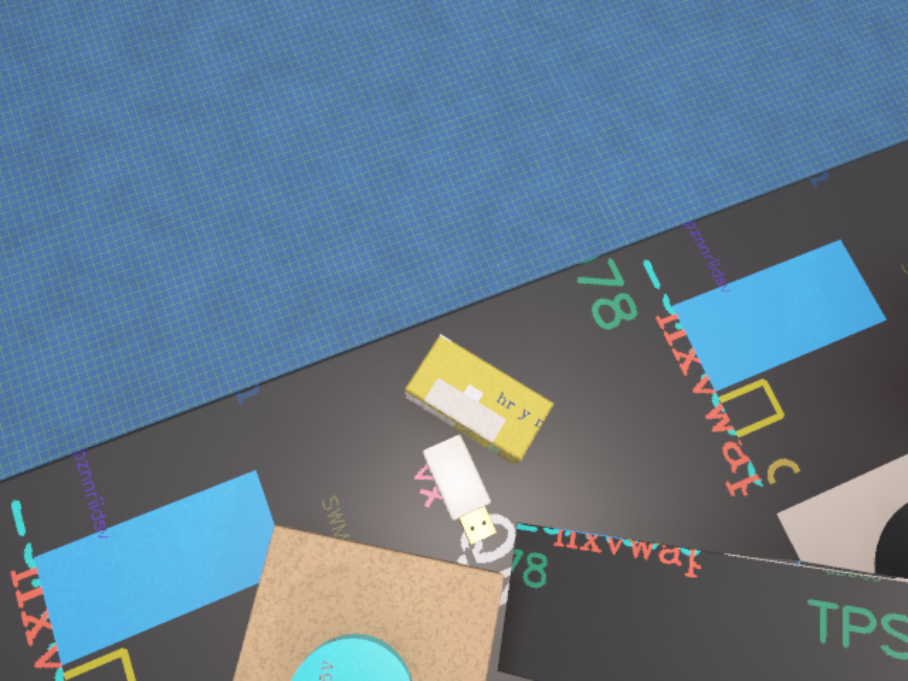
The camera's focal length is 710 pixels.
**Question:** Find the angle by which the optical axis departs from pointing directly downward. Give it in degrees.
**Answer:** 15°.

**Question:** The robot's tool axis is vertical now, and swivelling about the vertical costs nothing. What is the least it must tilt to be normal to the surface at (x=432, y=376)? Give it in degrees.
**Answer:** 0°.

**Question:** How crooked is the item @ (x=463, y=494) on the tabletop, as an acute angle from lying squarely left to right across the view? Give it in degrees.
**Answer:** 66°.

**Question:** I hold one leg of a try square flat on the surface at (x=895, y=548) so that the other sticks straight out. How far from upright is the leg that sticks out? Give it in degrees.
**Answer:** 90°.

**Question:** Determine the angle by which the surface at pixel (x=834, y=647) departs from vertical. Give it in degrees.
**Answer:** 60°.

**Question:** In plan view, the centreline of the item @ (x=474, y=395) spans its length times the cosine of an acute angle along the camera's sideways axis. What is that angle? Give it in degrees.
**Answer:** 32°.

